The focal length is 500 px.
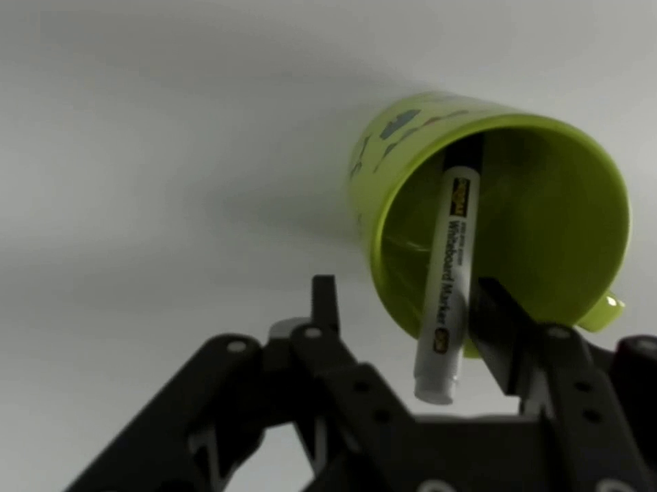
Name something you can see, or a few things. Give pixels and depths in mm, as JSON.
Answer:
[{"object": "blue marker", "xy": [449, 273], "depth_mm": 175}]

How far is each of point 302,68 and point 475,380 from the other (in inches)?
7.95

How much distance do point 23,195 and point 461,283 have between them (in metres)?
0.210

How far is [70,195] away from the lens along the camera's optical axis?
24.4 cm

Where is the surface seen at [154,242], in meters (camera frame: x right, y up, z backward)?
(-0.089, 0.002, -0.255)

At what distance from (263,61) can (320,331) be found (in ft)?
0.485

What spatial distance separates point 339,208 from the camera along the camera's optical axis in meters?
0.255

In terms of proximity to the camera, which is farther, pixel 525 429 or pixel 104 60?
pixel 104 60

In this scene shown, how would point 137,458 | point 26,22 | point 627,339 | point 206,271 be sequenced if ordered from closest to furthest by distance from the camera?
point 137,458 → point 627,339 → point 26,22 → point 206,271

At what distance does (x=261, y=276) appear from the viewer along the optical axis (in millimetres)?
266

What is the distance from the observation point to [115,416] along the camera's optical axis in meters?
0.294

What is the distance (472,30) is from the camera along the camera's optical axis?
0.227 metres

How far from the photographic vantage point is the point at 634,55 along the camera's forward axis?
0.775 ft

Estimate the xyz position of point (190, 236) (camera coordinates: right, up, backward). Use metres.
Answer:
(-0.071, 0.005, -0.256)

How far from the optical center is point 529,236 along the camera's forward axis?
21.7cm

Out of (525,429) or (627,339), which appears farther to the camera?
(627,339)

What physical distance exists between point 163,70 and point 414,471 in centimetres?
20.8

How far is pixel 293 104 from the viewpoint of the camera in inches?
9.24
